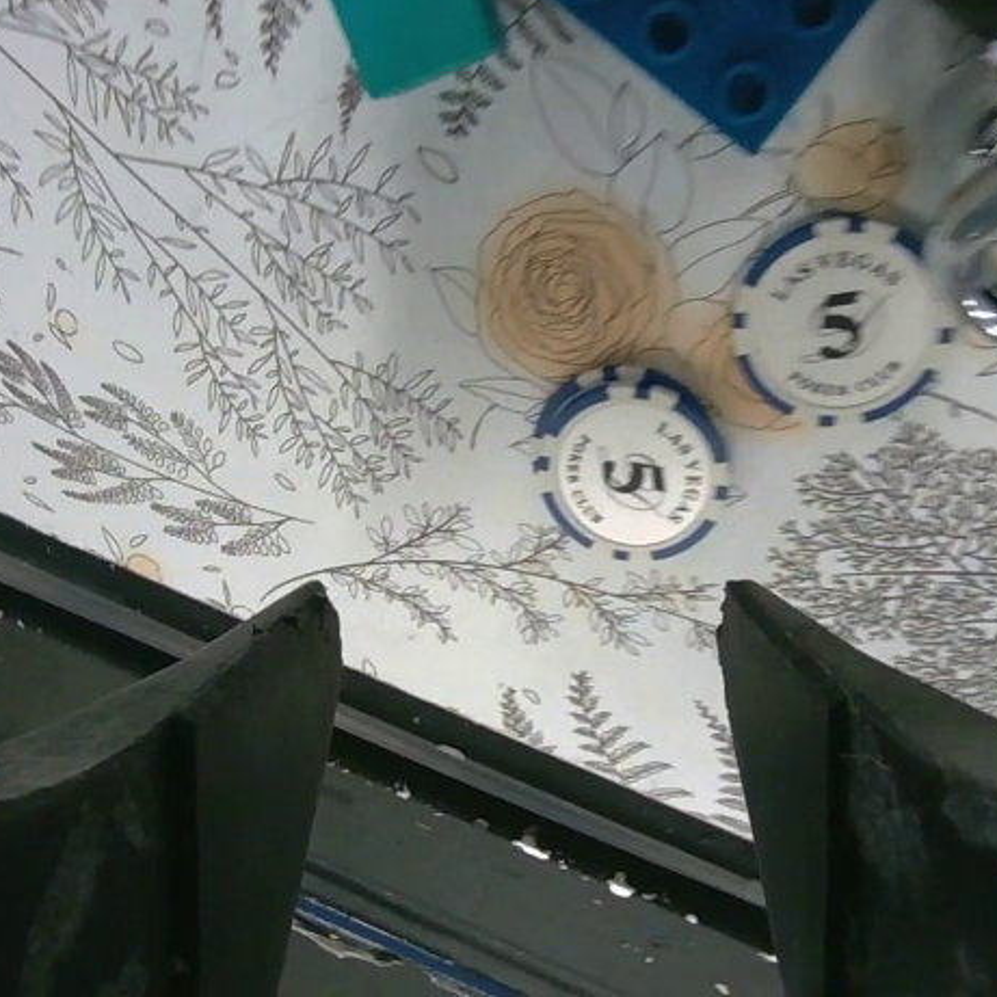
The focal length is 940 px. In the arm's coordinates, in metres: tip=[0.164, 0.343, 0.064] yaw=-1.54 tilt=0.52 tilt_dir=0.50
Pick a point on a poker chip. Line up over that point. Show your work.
Poker chip: pixel (840, 310)
Where the gripper would land: (596, 475)
Gap right in the image ≈ 0.044 m
Gap up in the image ≈ 0.037 m
Image right, in the arm's axes = (cos(yaw), sin(yaw)) = (cos(-1.54), sin(-1.54)) = (0.031, -1.000)
Image up, in the arm's axes = (-sin(yaw), cos(yaw)) = (1.000, 0.031)
Move = gap right × image right + gap up × image up = 0.044 × (0.031, -1.000) + 0.037 × (1.000, 0.031) = (0.038, -0.043) m
New position = tip + move = (0.164, 0.343) + (0.038, -0.043) = (0.202, 0.300) m
Length of the move = √(0.038² + (-0.043)²) = 0.057 m
Lined up to begin with (within 0.02 m)? 0.057 ≥ 0.02, so no
